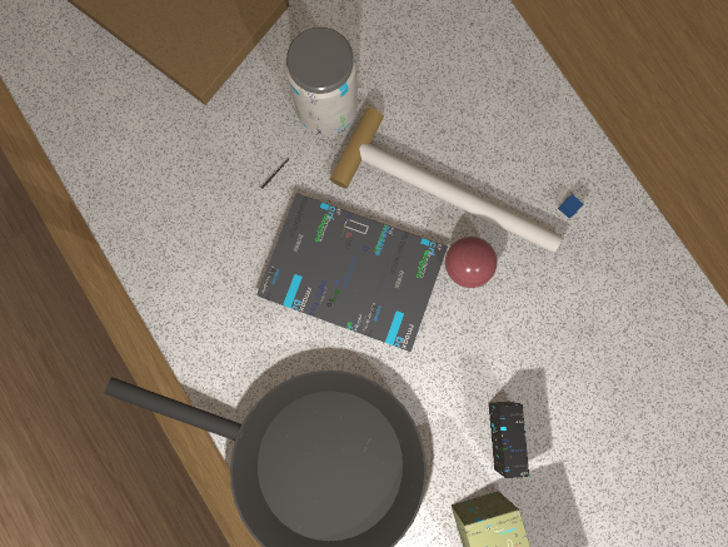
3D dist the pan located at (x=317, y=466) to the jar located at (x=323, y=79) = 18.8 inches
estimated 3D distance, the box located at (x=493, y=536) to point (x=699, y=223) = 42.9 inches
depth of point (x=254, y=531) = 32.7 inches
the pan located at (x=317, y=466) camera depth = 34.6 inches
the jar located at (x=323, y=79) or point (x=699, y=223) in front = the jar located at (x=323, y=79)
